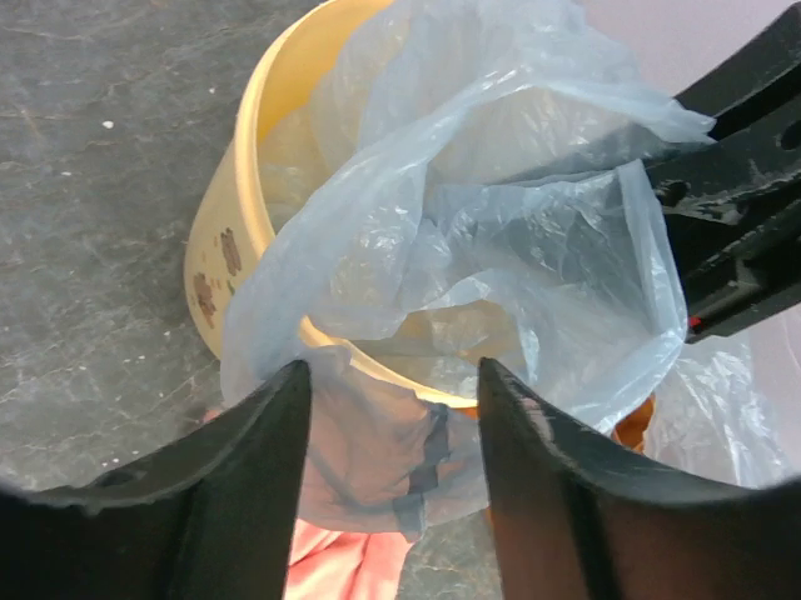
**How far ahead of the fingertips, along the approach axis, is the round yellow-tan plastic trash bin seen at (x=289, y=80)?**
around 19.2 centimetres

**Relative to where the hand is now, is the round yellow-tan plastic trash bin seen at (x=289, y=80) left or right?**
left

